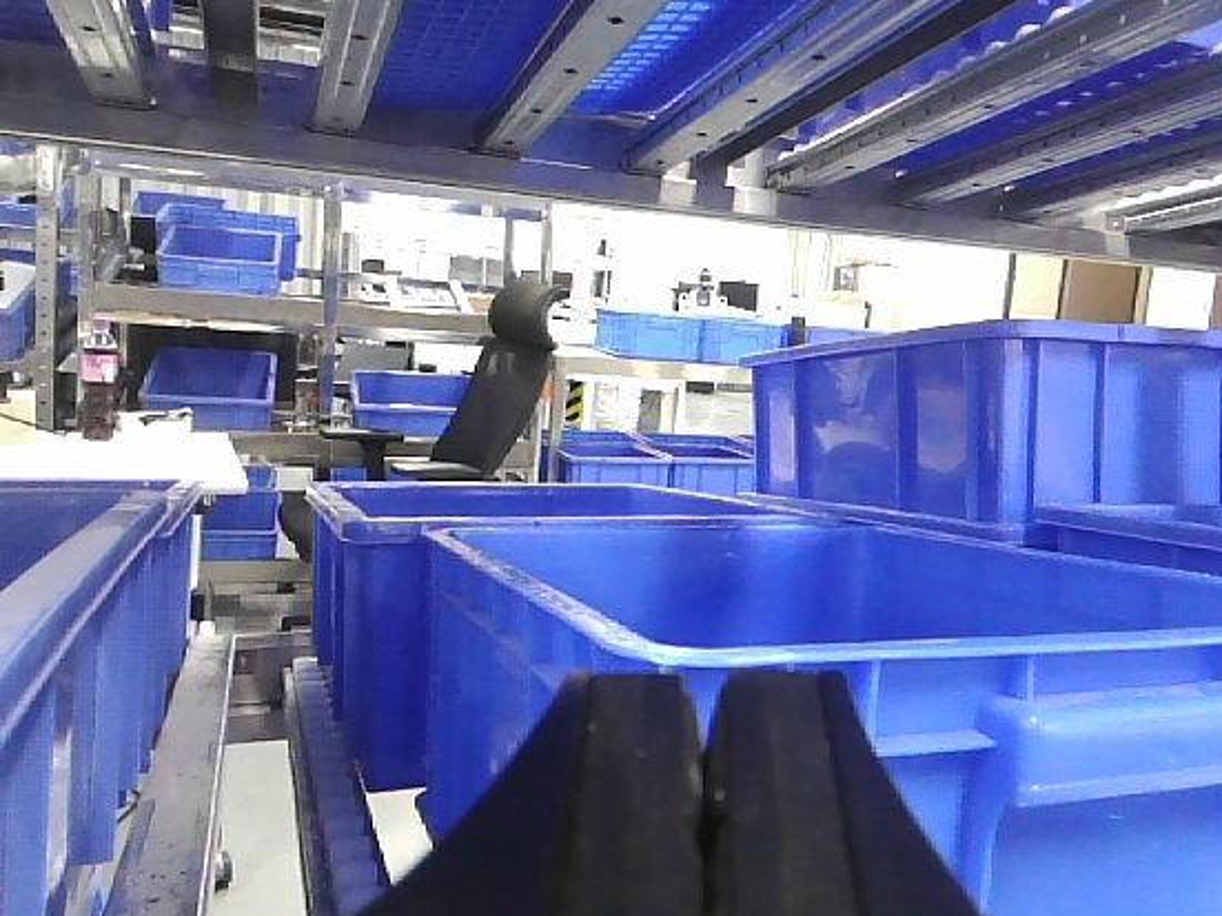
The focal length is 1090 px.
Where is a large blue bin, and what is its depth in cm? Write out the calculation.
Pixel: (988, 422)
Endpoints: (1031, 322), (1031, 517)
Size in pixels = 517 - 322 = 195 px
Physical size ≈ 14.9 cm
Depth = focal length * physical size / size in pixels = 1090 * 14.9 / 195 = 83.3 cm
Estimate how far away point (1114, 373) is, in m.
0.880
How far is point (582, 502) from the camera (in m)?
1.014
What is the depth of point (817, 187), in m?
1.168
